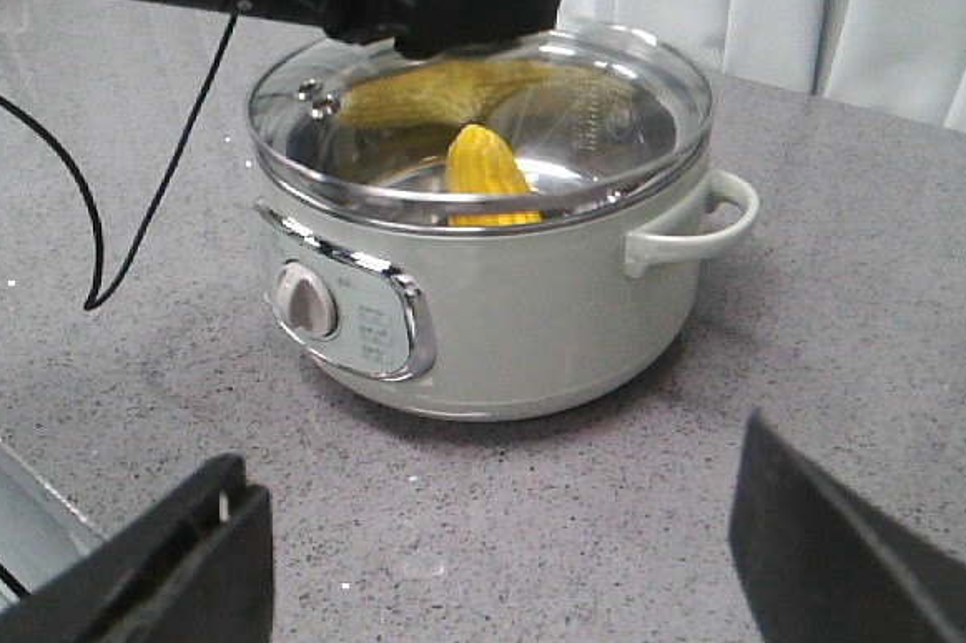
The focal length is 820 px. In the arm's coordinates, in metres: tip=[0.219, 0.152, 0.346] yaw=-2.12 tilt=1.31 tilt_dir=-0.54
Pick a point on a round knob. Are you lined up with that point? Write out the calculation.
Round knob: at (306, 306)
Going straight down, the gripper lands: below the image
Error right in the image ≈ -0.093 m
Error up in the image ≈ 0.234 m
Image right, in the arm's axes = (cos(yaw), sin(yaw)) = (cos(-2.12), sin(-2.12)) = (-0.522, -0.853)
Image up, in the arm's axes = (-sin(yaw), cos(yaw)) = (0.853, -0.522)
Move = error right * image right + error up * image up = -0.093 * (-0.522, -0.853) + 0.234 * (0.853, -0.522) = (0.248, -0.043) m
Goal = tip + move = (0.219, 0.152) + (0.248, -0.043) = (0.467, 0.109) m
Length of the move = sqrt(0.248^2 + (-0.043)^2) = 0.252 m
Lined up (within 0.02 m)? 0.252 >= 0.02, so no
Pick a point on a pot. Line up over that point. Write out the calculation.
Pot: at (443, 319)
Going straight down, the gripper lands: below the image
Error right in the image ≈ -0.027 m
Error up in the image ≈ 0.212 m
Image right, in the arm's axes = (cos(yaw), sin(yaw)) = (cos(-2.12), sin(-2.12)) = (-0.522, -0.853)
Image up, in the arm's axes = (-sin(yaw), cos(yaw)) = (0.853, -0.522)
Move = error right * image right + error up * image up = -0.027 * (-0.522, -0.853) + 0.212 * (0.853, -0.522) = (0.195, -0.088) m
Goal = tip + move = (0.219, 0.152) + (0.195, -0.088) = (0.414, 0.064) m
Length of the move = sqrt(0.195^2 + (-0.088)^2) = 0.214 m
Lined up already (within 0.02 m)? 0.214 >= 0.02, so no
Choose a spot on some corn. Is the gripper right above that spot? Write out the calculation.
Corn: at (479, 168)
Going straight down, the gripper lands: below the image
Error right in the image ≈ -0.010 m
Error up in the image ≈ 0.335 m
Image right, in the arm's axes = (cos(yaw), sin(yaw)) = (cos(-2.12), sin(-2.12)) = (-0.522, -0.853)
Image up, in the arm's axes = (-sin(yaw), cos(yaw)) = (0.853, -0.522)
Move = error right * image right + error up * image up = -0.010 * (-0.522, -0.853) + 0.335 * (0.853, -0.522) = (0.291, -0.166) m
Goal = tip + move = (0.219, 0.152) + (0.291, -0.166) = (0.510, -0.014) m
Length of the move = sqrt(0.291^2 + (-0.166)^2) = 0.335 m
Lined up (within 0.02 m)? 0.335 >= 0.02, so no
